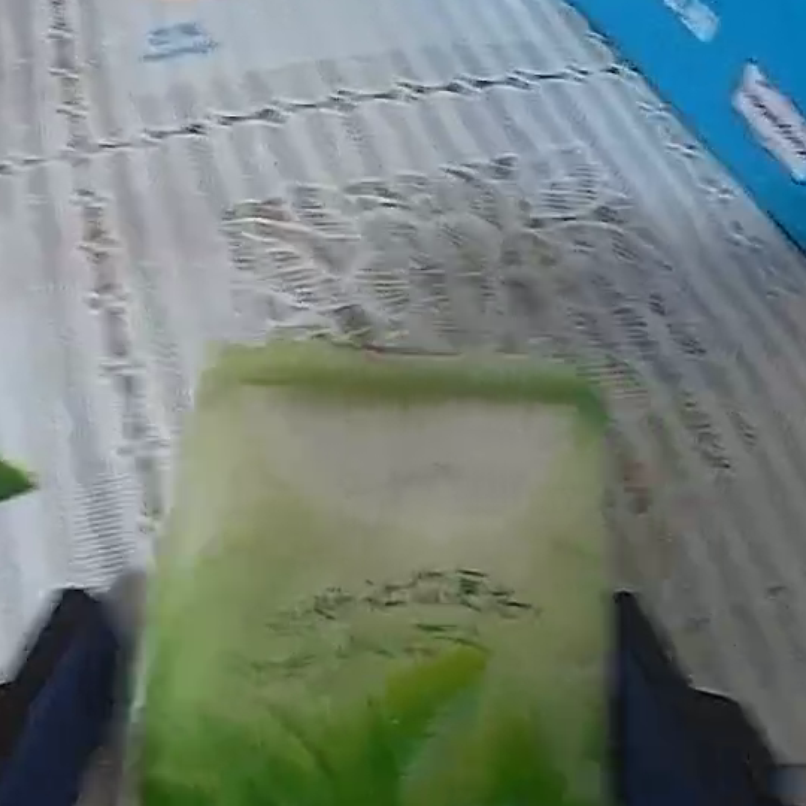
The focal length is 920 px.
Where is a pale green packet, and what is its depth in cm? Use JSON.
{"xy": [373, 654], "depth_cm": 10.2}
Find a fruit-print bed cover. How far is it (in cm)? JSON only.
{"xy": [75, 169], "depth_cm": 16.8}
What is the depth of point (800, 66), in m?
0.15
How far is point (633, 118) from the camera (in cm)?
18.7
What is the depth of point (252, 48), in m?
0.19
